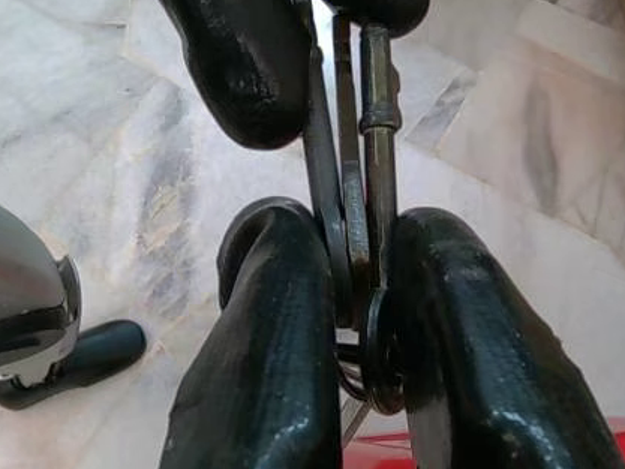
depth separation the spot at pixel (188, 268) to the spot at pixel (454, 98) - 6 inches
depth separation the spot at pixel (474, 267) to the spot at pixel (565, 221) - 34 inches
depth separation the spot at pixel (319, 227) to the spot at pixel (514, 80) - 37 inches
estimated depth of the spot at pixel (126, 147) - 36 inches
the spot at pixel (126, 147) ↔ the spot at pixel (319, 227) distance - 35 inches
